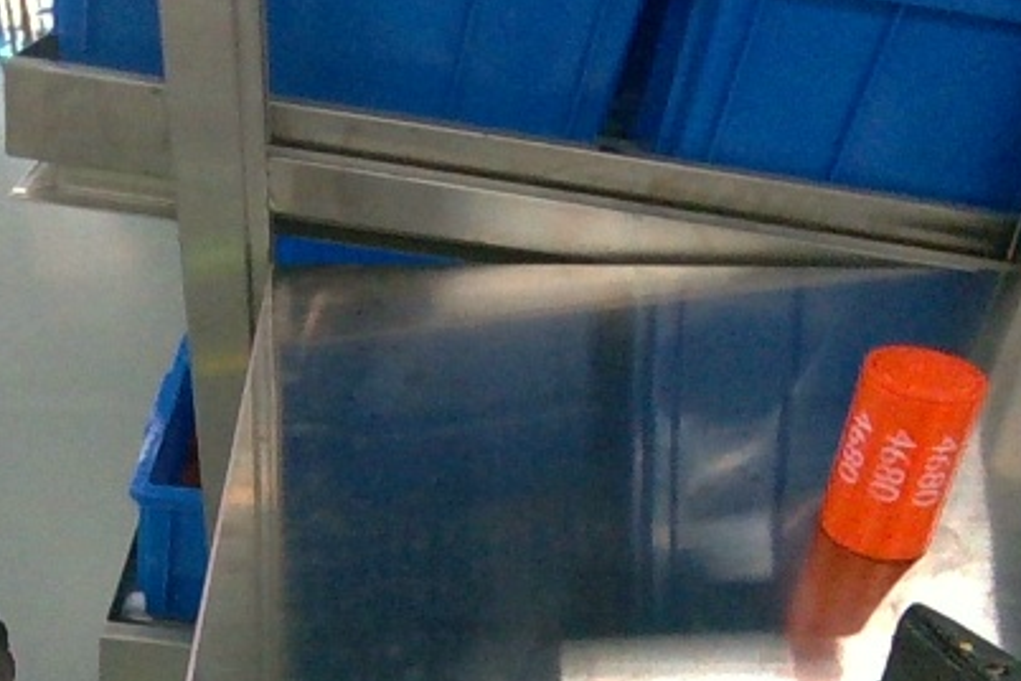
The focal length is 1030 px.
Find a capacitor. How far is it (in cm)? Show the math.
Location: (902, 453)
Edges: (864, 558), (934, 348)
Size in the image = sqrt((934 - 864)^2 + (558 - 348)^2) = 221 px
Real size ≈ 9.6 cm
Distance = focal length * real size / size in the image = 1030 * 9.6 / 221 = 44.7 cm
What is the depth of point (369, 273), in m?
0.721
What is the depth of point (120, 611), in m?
1.071
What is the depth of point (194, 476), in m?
1.083
